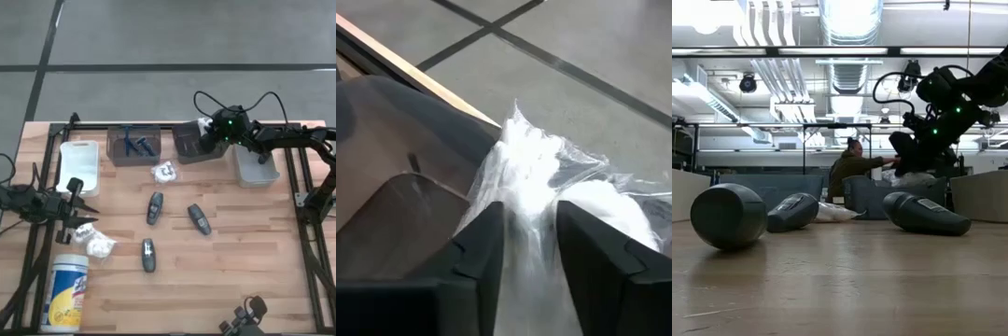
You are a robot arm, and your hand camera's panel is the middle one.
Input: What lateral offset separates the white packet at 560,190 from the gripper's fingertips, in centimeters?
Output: 1.0 cm to the right
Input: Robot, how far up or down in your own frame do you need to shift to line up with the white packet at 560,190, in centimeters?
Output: 0.7 cm up
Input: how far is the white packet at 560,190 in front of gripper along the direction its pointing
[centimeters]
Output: 0.8 cm
